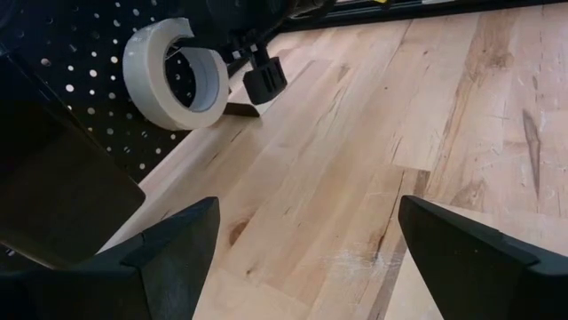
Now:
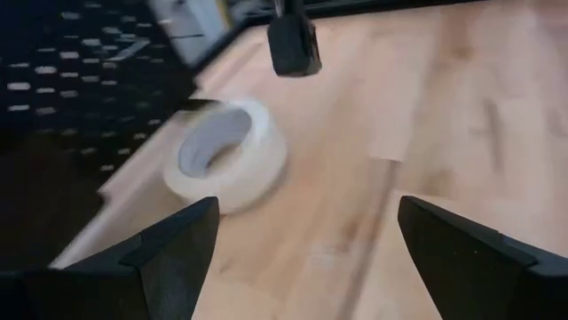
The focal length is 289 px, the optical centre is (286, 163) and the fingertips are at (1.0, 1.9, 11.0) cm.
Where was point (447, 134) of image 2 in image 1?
[481, 146]
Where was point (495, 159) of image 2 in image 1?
[532, 173]
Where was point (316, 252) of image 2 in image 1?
[342, 259]
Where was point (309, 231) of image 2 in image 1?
[335, 238]
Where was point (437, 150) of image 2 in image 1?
[470, 163]
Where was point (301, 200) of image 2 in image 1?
[326, 207]
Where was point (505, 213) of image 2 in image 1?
[542, 230]
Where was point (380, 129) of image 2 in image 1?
[408, 138]
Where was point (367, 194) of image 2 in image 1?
[394, 204]
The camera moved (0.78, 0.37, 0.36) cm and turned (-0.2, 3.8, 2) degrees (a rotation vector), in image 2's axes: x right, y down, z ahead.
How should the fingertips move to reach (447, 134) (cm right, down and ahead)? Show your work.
Match in image 1: (481, 146)
Lens distortion: small
Without the rotation = (481, 146) rotated by (0.2, -3.8, -2) degrees = (454, 140)
Shift in x = 454 − 447 = 7 px, too small to triangulate
Depth ≈ 25.1 cm
Right of the camera ≈ 14.2 cm
Down from the camera ≈ -2.5 cm
Offset = (right, down, depth) − fingertips = (14.2, -2.5, 25.1) − (1.0, 1.9, 11.0) = (13.2, -4.4, 14.1) cm
Between the fingers? no
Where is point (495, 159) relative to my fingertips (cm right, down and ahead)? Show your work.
Match in image 1: (532, 173)
Lens distortion: small
Without the rotation = (532, 173) rotated by (0.2, -3.8, -2) degrees = (501, 164)
Shift in x = 501 − 495 = 6 px, too small to triangulate
Depth ≈ 22.0 cm
Right of the camera ≈ 16.2 cm
Down from the camera ≈ -0.3 cm
Offset = (right, down, depth) − fingertips = (16.2, -0.3, 22.0) − (1.0, 1.9, 11.0) = (15.2, -2.2, 11.0) cm
Between the fingers? no
